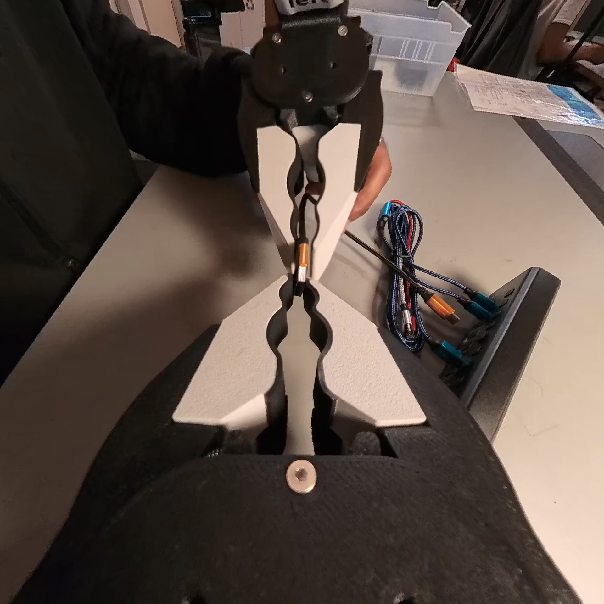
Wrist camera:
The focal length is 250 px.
The camera is separated from the point at (359, 208) by 20.0 cm.
The point at (275, 18) sits 71.8 cm from the camera.
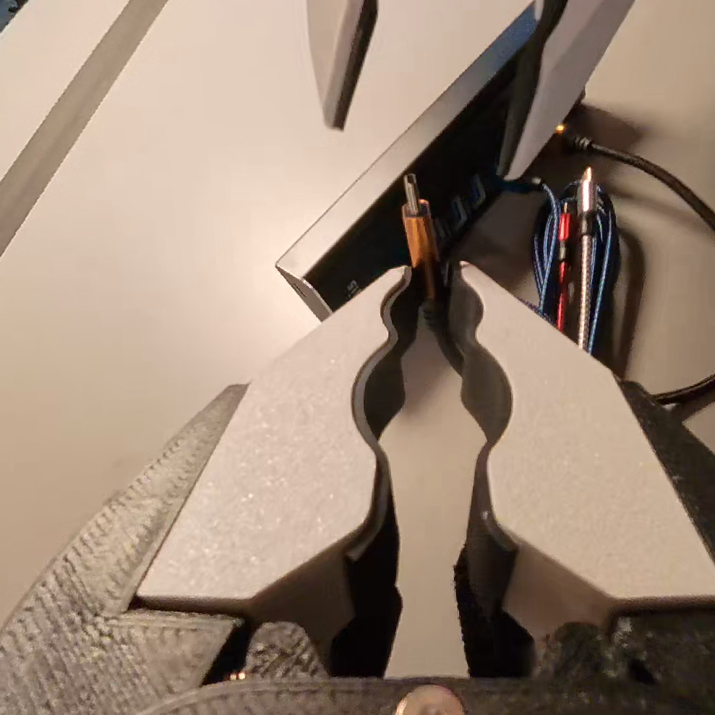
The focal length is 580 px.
The camera is separated from the point at (9, 477) by 28.4 cm.
The point at (337, 253) sits 21.0 cm from the camera.
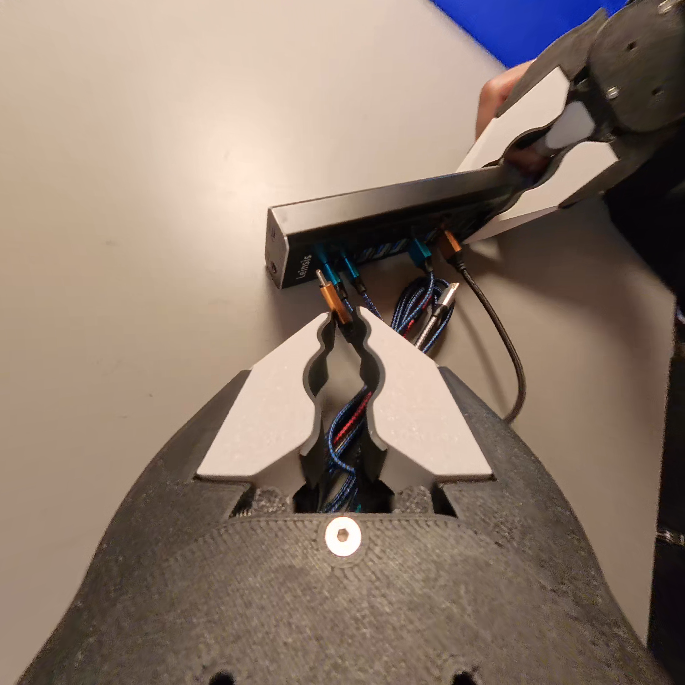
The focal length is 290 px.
The camera is separated from the point at (348, 105) by 24.0 cm.
The point at (155, 285) sits 15.7 cm from the camera.
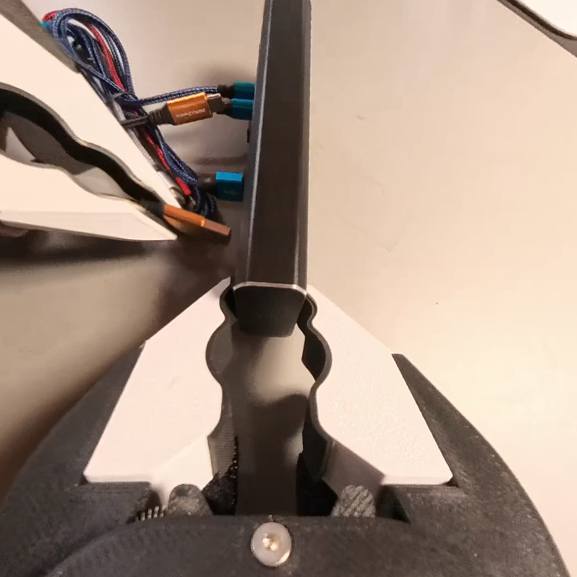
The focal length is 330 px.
The camera is separated from the point at (455, 78) by 23.7 cm.
The point at (461, 111) sits 22.6 cm from the camera.
